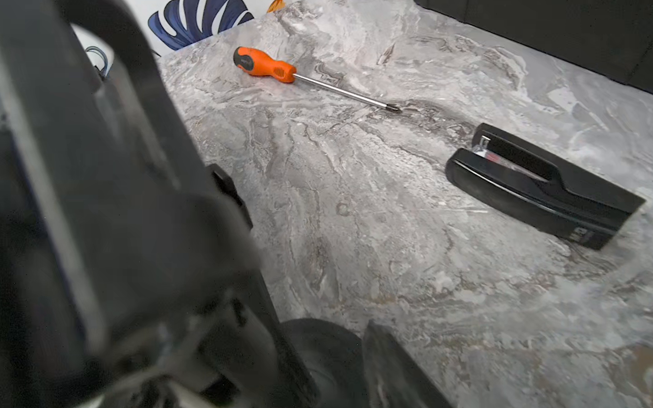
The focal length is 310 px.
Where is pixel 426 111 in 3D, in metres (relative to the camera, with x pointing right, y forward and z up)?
(0.103, 0.342, 0.093)

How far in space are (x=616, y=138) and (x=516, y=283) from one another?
0.166 m

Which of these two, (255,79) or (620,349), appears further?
(255,79)

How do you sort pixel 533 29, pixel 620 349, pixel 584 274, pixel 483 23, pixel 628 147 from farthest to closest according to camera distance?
pixel 483 23
pixel 533 29
pixel 628 147
pixel 584 274
pixel 620 349

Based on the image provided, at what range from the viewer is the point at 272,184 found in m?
0.301

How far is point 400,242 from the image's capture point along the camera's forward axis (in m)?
0.253

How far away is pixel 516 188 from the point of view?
0.790ft

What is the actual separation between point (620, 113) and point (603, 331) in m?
0.197

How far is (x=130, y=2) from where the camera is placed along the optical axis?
19.55 inches

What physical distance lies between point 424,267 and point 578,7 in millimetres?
284

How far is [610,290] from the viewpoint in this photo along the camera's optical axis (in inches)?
8.90

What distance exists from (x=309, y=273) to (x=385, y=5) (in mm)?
469

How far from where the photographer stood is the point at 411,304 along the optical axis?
0.226 m

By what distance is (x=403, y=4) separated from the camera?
50.4 cm

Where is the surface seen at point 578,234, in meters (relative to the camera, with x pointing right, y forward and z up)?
(0.160, 0.234, -0.016)

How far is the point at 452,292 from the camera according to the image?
0.230 meters

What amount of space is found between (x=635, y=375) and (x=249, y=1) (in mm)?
712

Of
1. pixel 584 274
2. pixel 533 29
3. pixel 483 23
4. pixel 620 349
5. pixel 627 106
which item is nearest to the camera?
pixel 620 349

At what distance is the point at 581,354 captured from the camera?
0.206 meters

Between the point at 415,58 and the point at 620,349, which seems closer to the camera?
the point at 620,349

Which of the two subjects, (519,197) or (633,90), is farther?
(633,90)

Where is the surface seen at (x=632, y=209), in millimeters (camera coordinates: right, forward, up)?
(182, 223, -1)

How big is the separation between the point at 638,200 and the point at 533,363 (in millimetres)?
116
